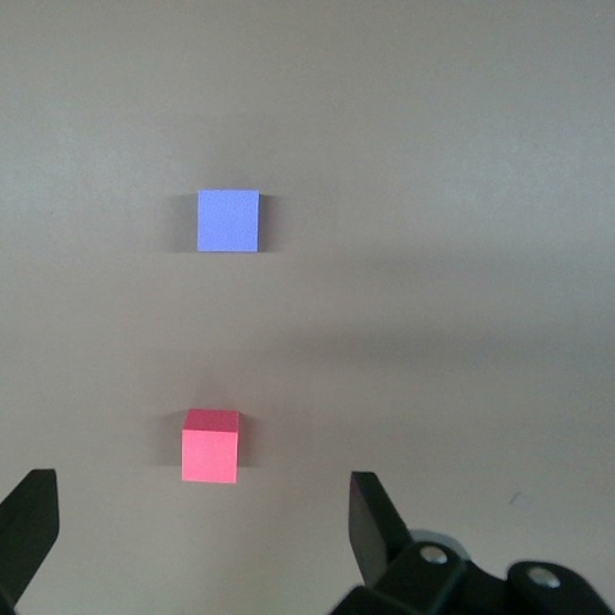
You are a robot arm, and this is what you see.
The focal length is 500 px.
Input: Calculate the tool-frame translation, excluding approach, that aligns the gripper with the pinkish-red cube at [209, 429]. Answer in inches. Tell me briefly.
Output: It's 0.7 in to the left and 4.0 in down.
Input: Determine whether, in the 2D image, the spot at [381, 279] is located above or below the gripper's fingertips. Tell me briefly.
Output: The spot at [381, 279] appears above the gripper's fingertips in the 2D image.
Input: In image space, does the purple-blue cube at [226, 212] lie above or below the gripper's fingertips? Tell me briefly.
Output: The purple-blue cube at [226, 212] appears above the gripper's fingertips in the picture.
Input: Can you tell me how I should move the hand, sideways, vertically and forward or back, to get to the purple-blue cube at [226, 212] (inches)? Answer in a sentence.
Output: The arm brings its fingertips to the purple-blue cube at [226, 212] by translating the gripper 0.0 in to the right, 5.2 in up and 13.5 in forward.
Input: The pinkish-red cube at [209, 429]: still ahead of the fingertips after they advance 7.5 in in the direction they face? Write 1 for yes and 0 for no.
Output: 1
